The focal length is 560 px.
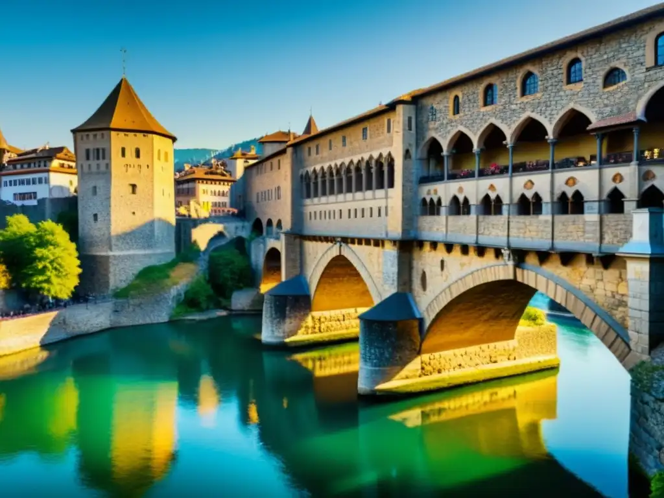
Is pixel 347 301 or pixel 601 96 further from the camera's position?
pixel 347 301

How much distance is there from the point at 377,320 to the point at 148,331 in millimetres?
21654

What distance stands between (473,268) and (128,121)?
33950 mm

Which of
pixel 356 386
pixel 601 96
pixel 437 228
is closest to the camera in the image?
pixel 601 96

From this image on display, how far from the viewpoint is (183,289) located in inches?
1686

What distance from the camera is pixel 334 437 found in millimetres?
19922

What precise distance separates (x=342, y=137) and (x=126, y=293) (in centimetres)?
2171

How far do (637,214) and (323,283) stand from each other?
908 inches

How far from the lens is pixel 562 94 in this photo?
48.1 ft

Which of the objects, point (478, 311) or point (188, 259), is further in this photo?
point (188, 259)

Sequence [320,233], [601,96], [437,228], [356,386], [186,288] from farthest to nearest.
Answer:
[186,288] → [320,233] → [356,386] → [437,228] → [601,96]

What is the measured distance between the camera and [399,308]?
2252 centimetres

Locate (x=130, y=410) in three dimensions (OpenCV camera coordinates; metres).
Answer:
(-8.27, 6.60, 22.77)

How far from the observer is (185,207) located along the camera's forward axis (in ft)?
184

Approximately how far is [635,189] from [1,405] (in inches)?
968

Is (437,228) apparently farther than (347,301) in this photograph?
No

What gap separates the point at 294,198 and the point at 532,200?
22239 mm

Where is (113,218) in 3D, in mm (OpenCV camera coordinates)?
(-16774, -2368, 42750)

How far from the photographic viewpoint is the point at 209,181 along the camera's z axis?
240 ft

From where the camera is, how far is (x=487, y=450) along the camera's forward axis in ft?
59.9

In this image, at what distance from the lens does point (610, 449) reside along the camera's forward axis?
1764 cm

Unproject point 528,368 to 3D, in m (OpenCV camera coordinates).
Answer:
(8.79, 5.36, 24.91)

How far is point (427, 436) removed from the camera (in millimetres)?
19547
